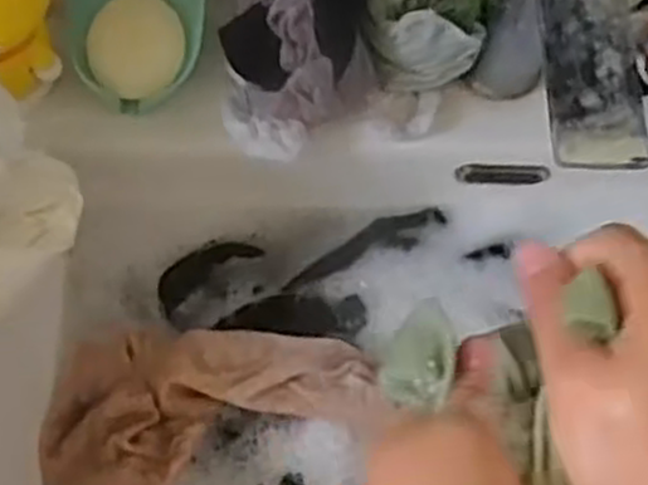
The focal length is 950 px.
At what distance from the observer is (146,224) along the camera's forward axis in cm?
59.8

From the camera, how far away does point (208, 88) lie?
1.956 ft

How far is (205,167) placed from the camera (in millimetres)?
606

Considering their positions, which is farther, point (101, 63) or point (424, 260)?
point (424, 260)

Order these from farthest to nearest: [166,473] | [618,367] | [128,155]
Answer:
1. [128,155]
2. [166,473]
3. [618,367]

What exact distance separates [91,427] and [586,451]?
1.035 feet

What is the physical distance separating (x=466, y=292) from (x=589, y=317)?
0.256m

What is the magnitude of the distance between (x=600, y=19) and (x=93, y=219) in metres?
0.317

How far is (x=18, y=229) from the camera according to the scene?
1.591 ft

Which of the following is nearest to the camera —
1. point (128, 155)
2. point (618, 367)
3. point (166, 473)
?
point (618, 367)

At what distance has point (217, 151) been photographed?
60.6 centimetres

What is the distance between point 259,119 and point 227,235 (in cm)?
9.3

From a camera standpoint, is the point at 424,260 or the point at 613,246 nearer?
the point at 613,246

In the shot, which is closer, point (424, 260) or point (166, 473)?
point (166, 473)

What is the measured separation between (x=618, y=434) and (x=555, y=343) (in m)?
0.036

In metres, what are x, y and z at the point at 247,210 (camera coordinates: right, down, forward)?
(-0.050, -0.021, 0.610)

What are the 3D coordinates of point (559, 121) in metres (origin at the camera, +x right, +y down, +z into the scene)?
(0.101, -0.053, 0.425)

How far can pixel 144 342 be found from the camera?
1.878ft

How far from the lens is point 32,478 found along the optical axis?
53.2 cm

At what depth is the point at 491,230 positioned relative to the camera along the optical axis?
1.981 ft

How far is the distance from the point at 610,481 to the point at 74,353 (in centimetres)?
33.9

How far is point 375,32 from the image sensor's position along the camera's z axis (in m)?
0.540

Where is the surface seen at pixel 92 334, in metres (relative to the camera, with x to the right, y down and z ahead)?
(-0.140, 0.056, 0.567)
